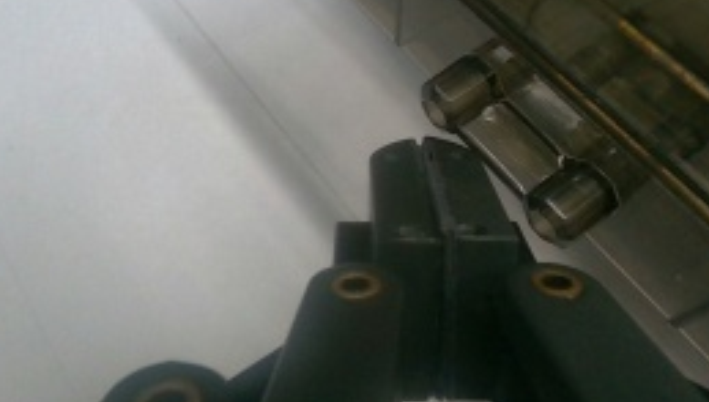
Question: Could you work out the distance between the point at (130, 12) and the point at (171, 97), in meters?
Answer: 0.044 m

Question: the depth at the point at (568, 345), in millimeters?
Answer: 63 mm

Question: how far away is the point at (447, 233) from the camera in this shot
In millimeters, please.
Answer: 84 mm

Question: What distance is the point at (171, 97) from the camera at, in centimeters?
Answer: 20.4 cm

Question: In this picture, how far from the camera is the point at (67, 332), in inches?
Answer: 6.8 in

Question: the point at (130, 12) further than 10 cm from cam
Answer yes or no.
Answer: Yes

